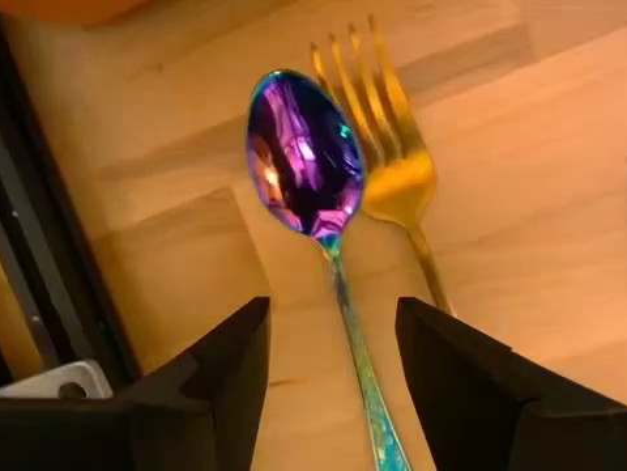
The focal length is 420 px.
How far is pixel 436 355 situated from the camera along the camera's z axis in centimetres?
8.3

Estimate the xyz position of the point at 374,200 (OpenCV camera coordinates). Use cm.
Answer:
(1.8, -1.0, 12.6)

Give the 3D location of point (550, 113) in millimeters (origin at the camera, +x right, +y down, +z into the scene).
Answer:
(69, -36, 126)

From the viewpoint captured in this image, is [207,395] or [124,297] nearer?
[207,395]

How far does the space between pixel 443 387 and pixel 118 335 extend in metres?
0.099

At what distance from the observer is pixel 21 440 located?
1.35 inches

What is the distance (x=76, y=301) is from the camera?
123mm

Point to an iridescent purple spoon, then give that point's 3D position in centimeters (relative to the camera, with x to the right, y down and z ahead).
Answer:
[306,152], at (-0.2, -2.2, 11.1)

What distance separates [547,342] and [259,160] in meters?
0.105

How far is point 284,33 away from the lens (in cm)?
12.2

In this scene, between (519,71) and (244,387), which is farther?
(519,71)

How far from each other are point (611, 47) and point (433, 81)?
0.050 meters

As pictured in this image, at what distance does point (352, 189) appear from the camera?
4.47 inches

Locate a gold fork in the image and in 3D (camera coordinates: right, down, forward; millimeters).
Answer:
(389, 148), at (22, -25, 125)

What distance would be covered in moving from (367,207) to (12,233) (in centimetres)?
10.6

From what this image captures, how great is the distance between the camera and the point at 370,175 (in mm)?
125

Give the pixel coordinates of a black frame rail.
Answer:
(13, 230)

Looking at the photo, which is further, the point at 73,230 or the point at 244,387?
the point at 73,230

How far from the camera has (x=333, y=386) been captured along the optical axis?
0.137 m

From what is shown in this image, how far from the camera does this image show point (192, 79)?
12.4cm
